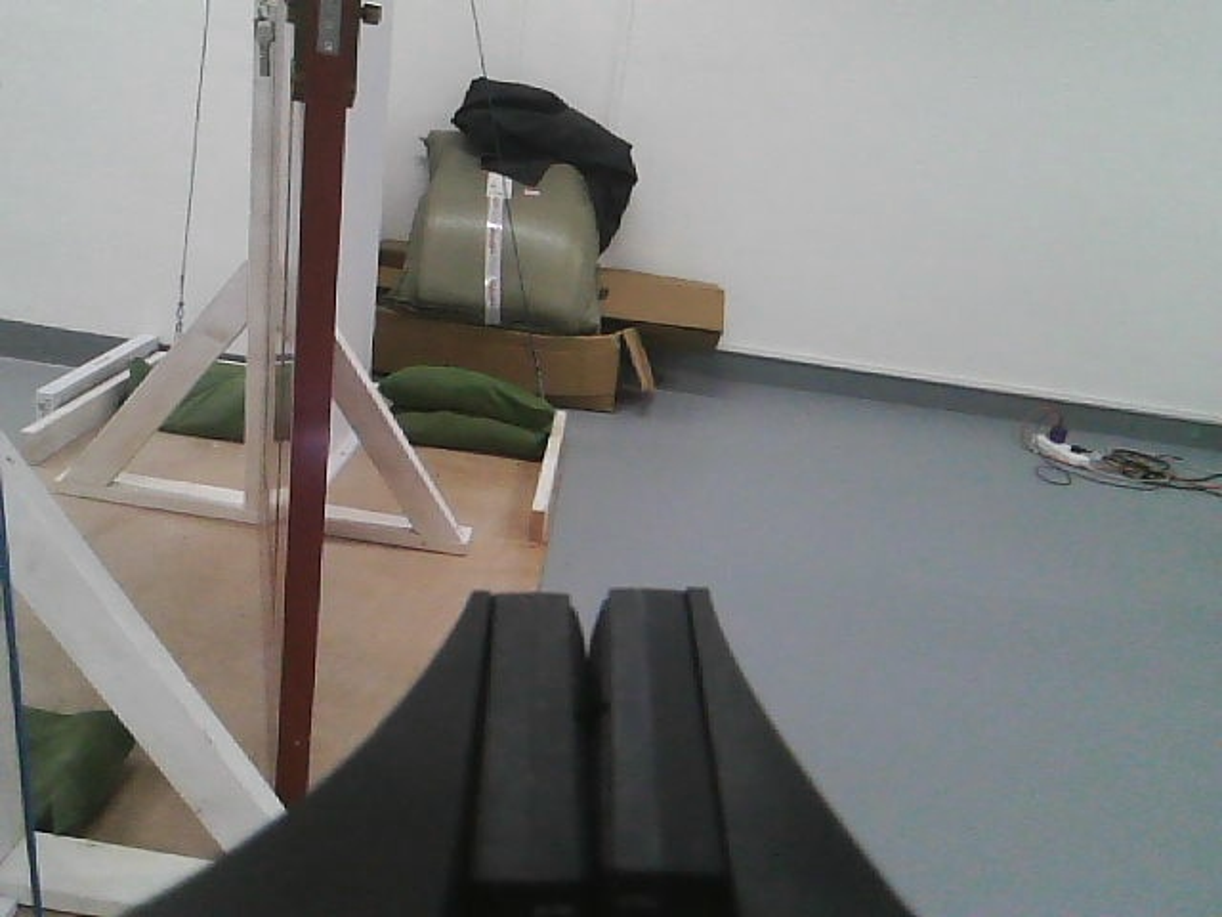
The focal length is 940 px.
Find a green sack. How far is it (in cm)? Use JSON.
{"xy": [455, 390], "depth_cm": 249.1}
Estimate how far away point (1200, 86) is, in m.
3.13
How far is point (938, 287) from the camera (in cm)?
338.1
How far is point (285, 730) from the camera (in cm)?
115.0
